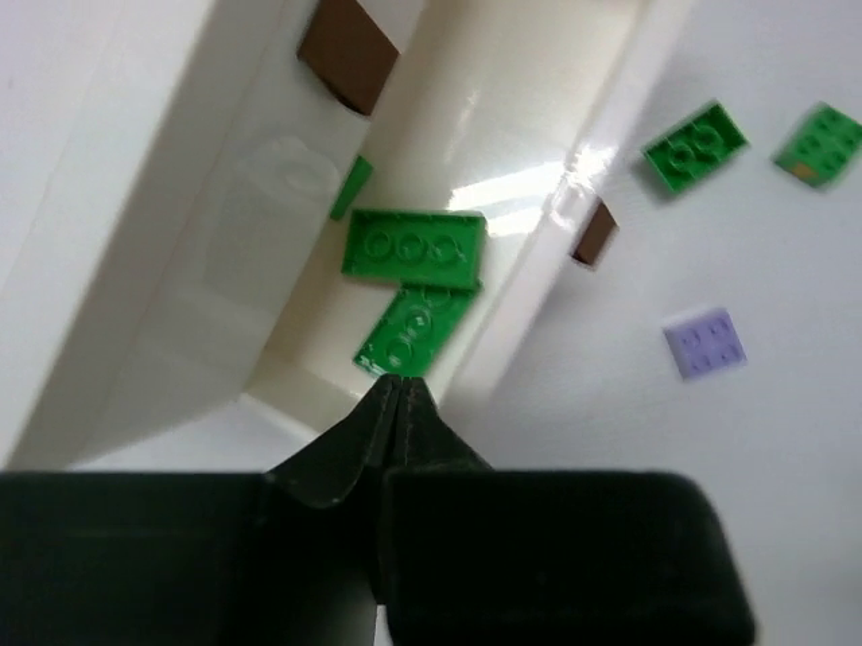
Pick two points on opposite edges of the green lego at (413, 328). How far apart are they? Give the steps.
Real size ≈ 3.1 cm
Edges: (387, 310), (441, 348)
Size in pixels = √((441 - 387)² + (348 - 310)²) = 66 px
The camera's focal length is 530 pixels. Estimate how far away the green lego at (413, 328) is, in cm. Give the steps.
Depth = focal length · real size / size in pixels = 530 · 3.1 / 66 = 24.9 cm
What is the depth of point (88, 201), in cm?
10.0
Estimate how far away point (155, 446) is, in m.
0.37
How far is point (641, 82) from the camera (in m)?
0.18
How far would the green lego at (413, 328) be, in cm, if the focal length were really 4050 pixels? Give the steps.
Depth = focal length · real size / size in pixels = 4050 · 3.1 / 66 = 190.2 cm
